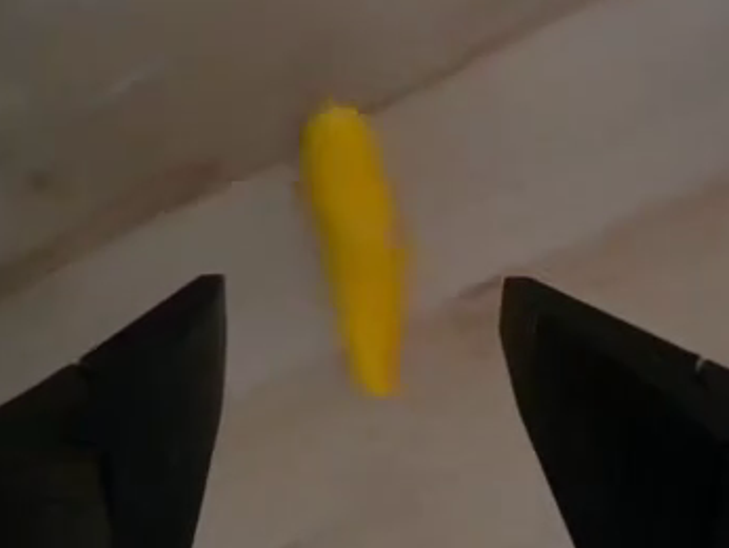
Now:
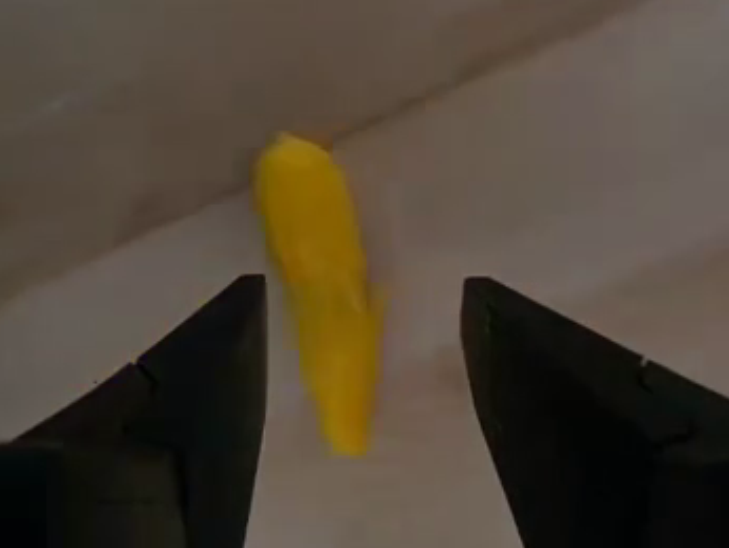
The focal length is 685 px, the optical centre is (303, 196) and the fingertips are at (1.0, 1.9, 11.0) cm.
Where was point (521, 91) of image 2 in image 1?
[532, 62]
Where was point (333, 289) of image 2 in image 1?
[368, 243]
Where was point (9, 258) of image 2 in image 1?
[76, 216]
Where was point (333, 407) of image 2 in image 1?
[365, 353]
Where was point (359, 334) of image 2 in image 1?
[388, 286]
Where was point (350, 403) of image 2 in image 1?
[381, 349]
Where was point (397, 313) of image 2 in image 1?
[425, 263]
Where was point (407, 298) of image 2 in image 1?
[434, 248]
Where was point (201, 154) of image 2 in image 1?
[254, 121]
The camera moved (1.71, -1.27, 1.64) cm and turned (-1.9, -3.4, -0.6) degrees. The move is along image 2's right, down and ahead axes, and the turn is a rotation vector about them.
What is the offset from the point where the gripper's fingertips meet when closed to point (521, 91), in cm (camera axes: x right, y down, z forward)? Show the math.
In image 1: (532, 62)
Lens distortion: small
With the camera's turn undone = (532, 62) rotated by (1.9, 3.4, 0.6) degrees = (582, 38)
Shift in x = 582 − 521 = 61 px
Pixels from centre = 582 − 303 = 279 px
Depth = (focal length × move right − pixels from centre × move ahead) / shift = (685 × 1.71 − 279 × 1.64) / 61 = (1171.35 − 457.56) / 61 = 713.79 / 61 = 11.7 cm
Right of the camera = (x − centre x) × depth / focal length = (521 − 303) × 11.7 / 685 = 3.7 cm
Down from the camera = (y − centre y) × depth / focal length = (91 − 196) × 11.7 / 685 = -1.8 cm
From the fingertips = (right, down, depth) − fingertips = (3.7, -1.8, 11.7) − (1.0, 1.9, 11.0) = (2.7, -3.7, 0.7) cm
Between the fingers? no
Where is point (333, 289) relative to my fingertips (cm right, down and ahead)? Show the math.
In image 1: (368, 243)
Lens distortion: small
With the camera's turn undone = (368, 243) rotated by (1.9, 3.4, 0.6) degrees = (409, 221)
Shift in x = 409 − 333 = 76 px
Pixels from centre = 409 − 303 = 106 px
Depth = (focal length × move right − pixels from centre × move ahead) / shift = (685 × 1.71 − 106 × 1.64) / 76 = (1171.35 − 173.84) / 76 = 997.51 / 76 = 13.1 cm
Right of the camera = (x − centre x) × depth / focal length = (333 − 303) × 13.1 / 685 = 0.6 cm
Down from the camera = (y − centre y) × depth / focal length = (289 − 196) × 13.1 / 685 = 1.8 cm
From the fingertips = (right, down, depth) − fingertips = (0.6, 1.8, 13.1) − (1.0, 1.9, 11.0) = (-0.4, -0.1, 2.1) cm
Between the fingers? no
